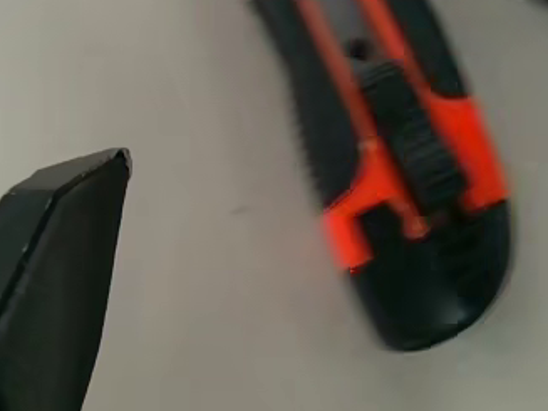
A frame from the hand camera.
Quick one: depth of the knife at (346, 69), in millimetres? Return JSON. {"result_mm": 137}
what is distance of pixel (404, 223) to the camera
In millimetres, please. Return JSON. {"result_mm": 132}
Seen from the camera, which is farther off, pixel (218, 94) or pixel (93, 235)? Return JSON. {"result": "pixel (218, 94)"}
From this vantage point, how far off is pixel (319, 2), in millimetres? Return JSON. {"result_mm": 140}
Distance of pixel (501, 202) from the lens, in millimetres? Return JSON. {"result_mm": 133}
From this vantage point, how far off is pixel (252, 205), in millimetres? Return JSON. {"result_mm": 145}
